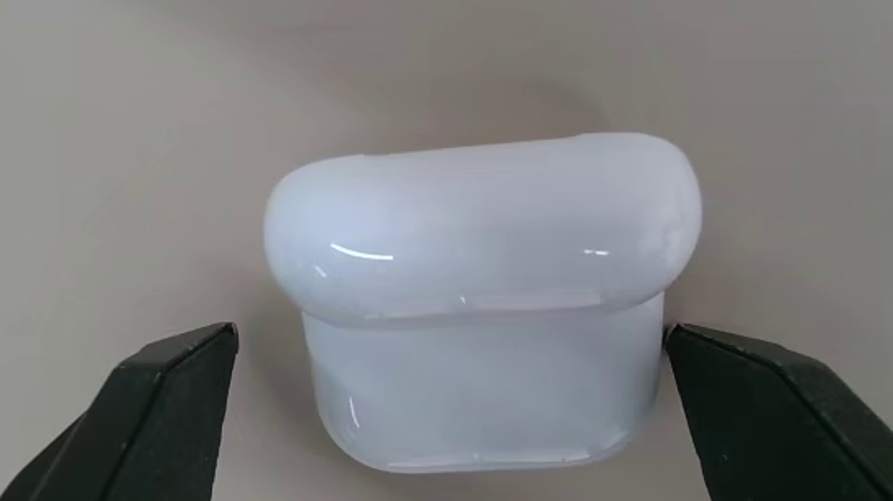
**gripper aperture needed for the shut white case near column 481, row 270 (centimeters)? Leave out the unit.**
4.8

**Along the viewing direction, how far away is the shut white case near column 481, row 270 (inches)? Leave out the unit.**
2.9

